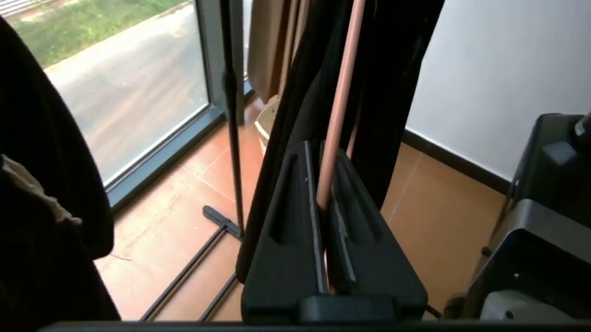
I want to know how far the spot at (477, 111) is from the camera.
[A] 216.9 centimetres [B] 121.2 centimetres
[B]
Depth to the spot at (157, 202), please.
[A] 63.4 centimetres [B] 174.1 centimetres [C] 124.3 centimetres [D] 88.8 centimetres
[C]
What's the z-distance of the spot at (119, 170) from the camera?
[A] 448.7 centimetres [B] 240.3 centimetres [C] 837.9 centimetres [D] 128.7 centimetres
[D]
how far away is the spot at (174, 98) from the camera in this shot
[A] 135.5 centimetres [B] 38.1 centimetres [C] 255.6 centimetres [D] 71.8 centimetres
[A]
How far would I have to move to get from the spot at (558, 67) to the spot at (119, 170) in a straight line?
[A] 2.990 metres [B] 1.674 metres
[B]
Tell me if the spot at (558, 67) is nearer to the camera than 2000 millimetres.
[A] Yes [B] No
[A]
